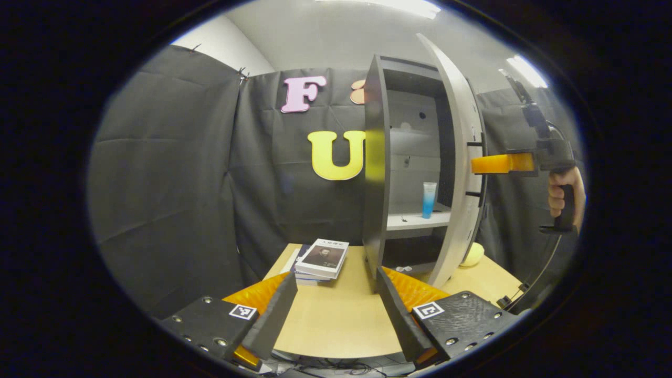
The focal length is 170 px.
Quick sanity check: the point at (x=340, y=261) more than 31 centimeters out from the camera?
yes
